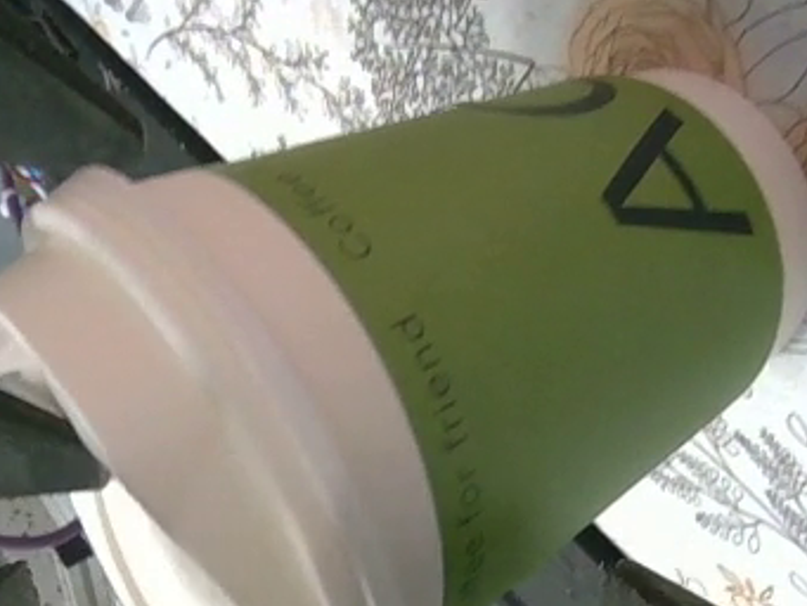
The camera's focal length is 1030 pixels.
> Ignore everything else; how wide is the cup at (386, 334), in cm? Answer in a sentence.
It's about 6.6 cm across.
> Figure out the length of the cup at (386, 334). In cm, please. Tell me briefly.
Around 11.8 cm, longest side.
